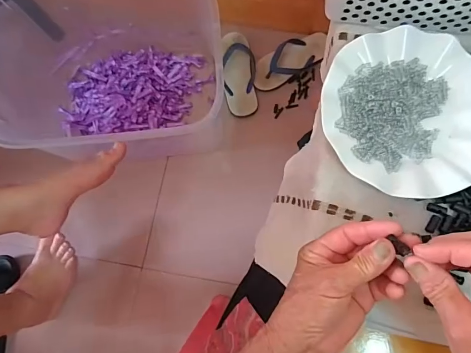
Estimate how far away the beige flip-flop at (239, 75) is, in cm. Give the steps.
Edge pixels: (236, 32), (242, 118)
True size ≈ 22.9 cm
Apparent size = sqrt((242 - 236)^2 + (118 - 32)^2) = 86 px
Focal length ≈ 340 px
Depth = focal length * true size / apparent size = 340 * 22.9 / 86 = 90.5 cm
